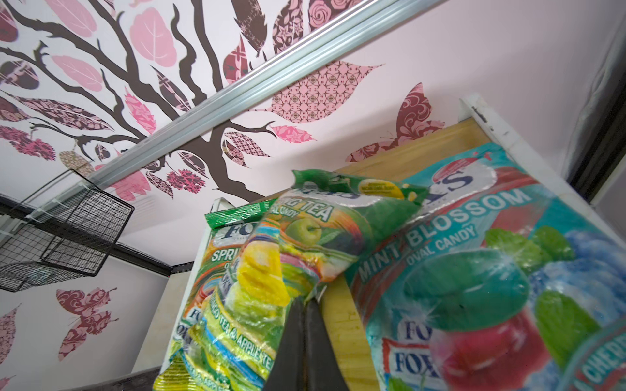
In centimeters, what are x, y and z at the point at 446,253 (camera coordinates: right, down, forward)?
(7.2, 3.2, 11.1)

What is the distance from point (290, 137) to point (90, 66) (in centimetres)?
30.2

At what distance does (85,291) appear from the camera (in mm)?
676

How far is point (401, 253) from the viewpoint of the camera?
0.12m

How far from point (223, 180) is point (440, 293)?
1.539 ft

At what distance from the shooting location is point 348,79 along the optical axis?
31.4 centimetres

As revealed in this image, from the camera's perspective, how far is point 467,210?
0.12 meters

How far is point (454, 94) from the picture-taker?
325mm

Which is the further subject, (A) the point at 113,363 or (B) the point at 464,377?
(A) the point at 113,363

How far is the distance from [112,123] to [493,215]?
52.7cm

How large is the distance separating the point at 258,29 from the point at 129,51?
18.1 centimetres

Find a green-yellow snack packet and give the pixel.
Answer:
[305, 243]

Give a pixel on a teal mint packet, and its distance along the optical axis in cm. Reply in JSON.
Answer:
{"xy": [474, 270], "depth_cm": 10.3}

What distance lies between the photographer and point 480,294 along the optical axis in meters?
0.10

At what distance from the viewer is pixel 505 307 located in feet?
0.31

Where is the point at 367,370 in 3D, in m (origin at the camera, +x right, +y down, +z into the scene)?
(0.039, 0.106, 0.135)

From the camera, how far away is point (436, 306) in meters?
0.10

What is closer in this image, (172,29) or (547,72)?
(172,29)

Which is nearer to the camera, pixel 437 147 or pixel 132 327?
pixel 437 147
